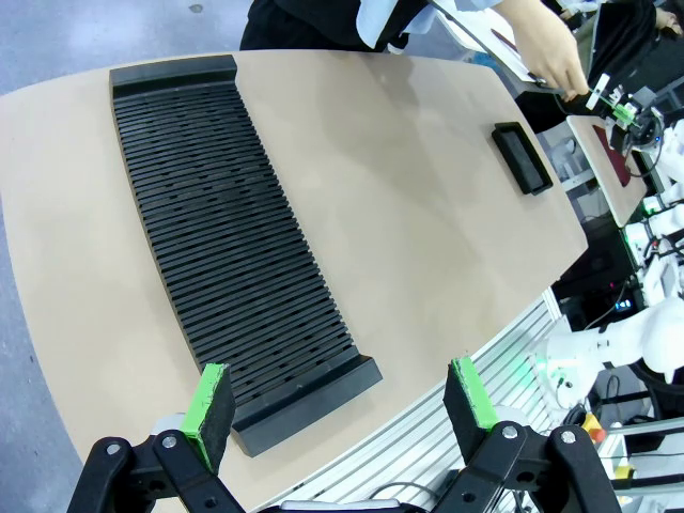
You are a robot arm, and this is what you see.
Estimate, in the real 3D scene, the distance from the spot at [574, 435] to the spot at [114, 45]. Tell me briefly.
Somewhere around 1902 mm.
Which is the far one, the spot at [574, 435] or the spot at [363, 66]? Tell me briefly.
Probably the spot at [363, 66].
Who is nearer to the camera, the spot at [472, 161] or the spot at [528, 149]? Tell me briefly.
The spot at [472, 161].
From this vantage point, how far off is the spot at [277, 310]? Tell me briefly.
It's about 418 mm away.
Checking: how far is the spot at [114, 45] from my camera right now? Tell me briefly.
It's 1307 mm away.
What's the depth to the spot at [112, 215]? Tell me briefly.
Close to 373 mm.
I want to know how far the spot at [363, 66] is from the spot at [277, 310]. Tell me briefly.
About 507 mm.
